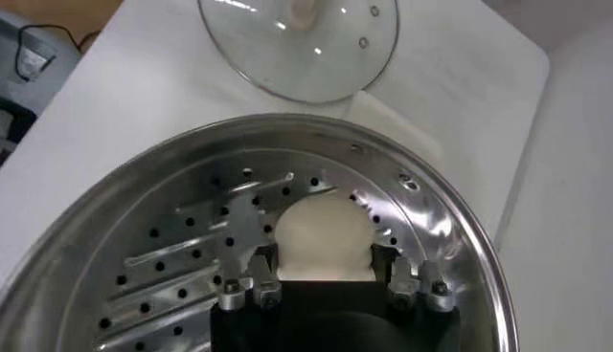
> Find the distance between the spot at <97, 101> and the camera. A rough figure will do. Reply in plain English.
The spot at <97, 101> has a depth from the camera of 349mm.
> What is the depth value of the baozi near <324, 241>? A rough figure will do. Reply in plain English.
The baozi near <324, 241> has a depth from the camera of 226mm.
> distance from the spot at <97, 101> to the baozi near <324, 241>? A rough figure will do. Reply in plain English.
The real-world distance between the spot at <97, 101> and the baozi near <324, 241> is approximately 307mm.
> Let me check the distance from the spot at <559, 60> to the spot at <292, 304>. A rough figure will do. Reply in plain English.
The direct distance between the spot at <559, 60> and the spot at <292, 304> works out to 667mm.
